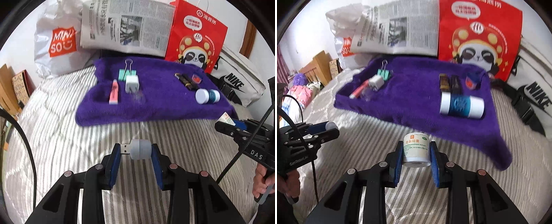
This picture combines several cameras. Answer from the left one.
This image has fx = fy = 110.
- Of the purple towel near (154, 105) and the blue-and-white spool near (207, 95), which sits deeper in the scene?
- the blue-and-white spool
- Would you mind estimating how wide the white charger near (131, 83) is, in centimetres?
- 2.7 centimetres
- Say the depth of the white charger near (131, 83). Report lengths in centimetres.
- 20.0 centimetres
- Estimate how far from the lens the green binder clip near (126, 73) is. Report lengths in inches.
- 9.3 inches
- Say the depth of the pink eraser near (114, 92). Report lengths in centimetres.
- 19.2 centimetres
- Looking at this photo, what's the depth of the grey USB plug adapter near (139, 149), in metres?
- 0.105 metres
